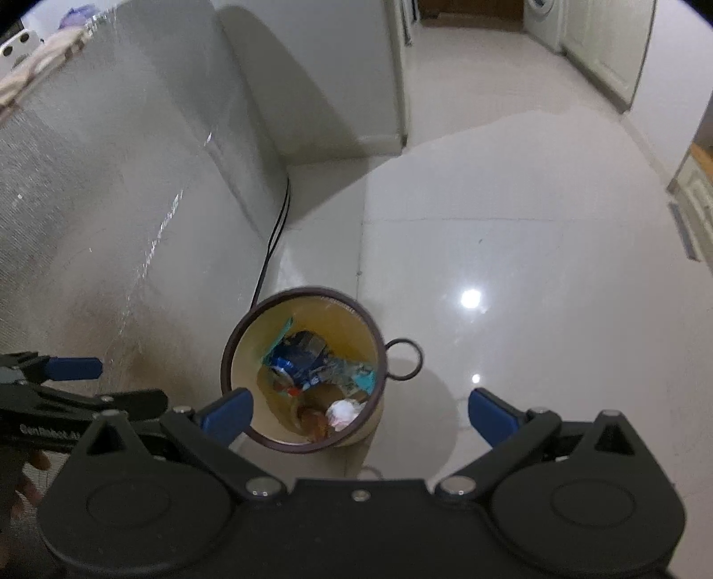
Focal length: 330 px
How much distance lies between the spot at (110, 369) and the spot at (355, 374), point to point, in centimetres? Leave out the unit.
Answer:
43.0
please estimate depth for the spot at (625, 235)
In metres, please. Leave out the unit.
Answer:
0.748
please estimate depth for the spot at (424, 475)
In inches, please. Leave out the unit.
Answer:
23.1
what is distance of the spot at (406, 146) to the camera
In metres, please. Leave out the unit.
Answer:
1.024
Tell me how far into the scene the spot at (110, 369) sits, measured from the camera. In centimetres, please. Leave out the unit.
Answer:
36.0
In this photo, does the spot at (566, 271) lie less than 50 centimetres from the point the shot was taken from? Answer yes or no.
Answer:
No.
